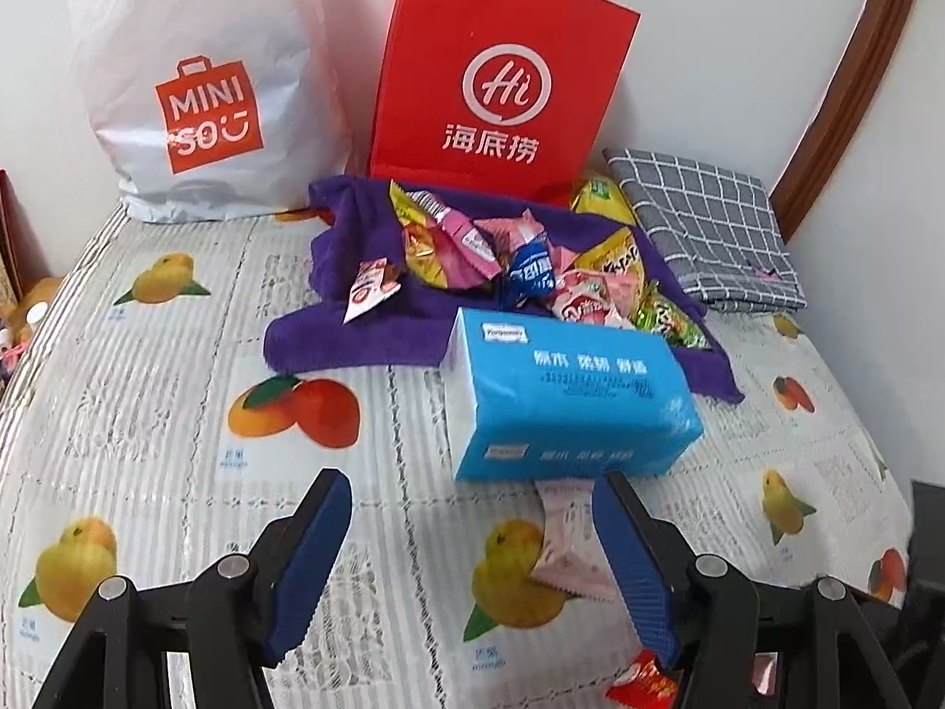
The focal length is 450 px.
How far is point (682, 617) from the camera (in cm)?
6.3
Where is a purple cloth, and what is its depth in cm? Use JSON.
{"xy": [408, 332], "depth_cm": 28.0}
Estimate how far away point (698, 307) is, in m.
0.389
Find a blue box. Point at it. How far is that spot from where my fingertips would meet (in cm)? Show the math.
Where the fingertips would meet: at (469, 478), depth ≈ 13.1 cm
Blue box: at (545, 397), depth ≈ 23.2 cm
Ahead = object depth - fingertip depth = 23.2 - 13.1 = 10.1 cm
Right of the fingertips ≈ 4.0 cm
Down from the fingertips ≈ -1.6 cm
Total distance = √(ahead² + right² + down²) = √(10.1² + 4.0² + (-1.6)²) = 11.0 cm
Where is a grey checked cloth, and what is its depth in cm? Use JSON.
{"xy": [711, 223], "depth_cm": 52.7}
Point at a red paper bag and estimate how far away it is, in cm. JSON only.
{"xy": [501, 63], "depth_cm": 33.6}
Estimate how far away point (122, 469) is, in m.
0.192
